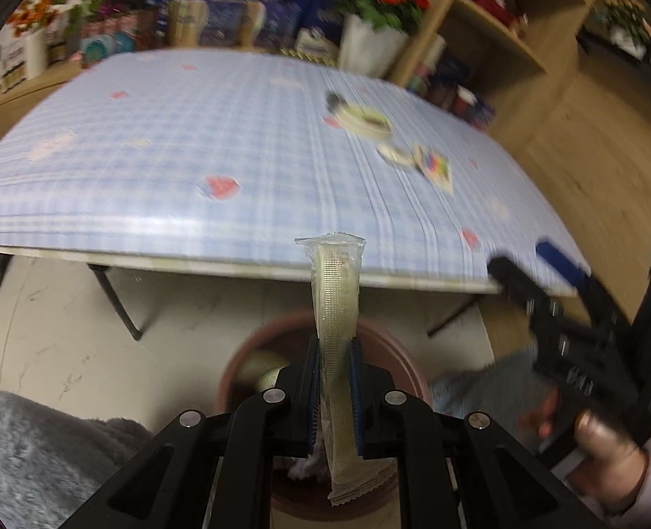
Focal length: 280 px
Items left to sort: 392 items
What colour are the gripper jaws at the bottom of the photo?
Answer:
Black
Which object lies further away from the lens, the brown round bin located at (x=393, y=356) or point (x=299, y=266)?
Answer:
the brown round bin located at (x=393, y=356)
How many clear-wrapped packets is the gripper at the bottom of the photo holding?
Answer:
One
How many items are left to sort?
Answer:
392 items
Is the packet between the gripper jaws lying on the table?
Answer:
No, it is being held upright in front of the table.
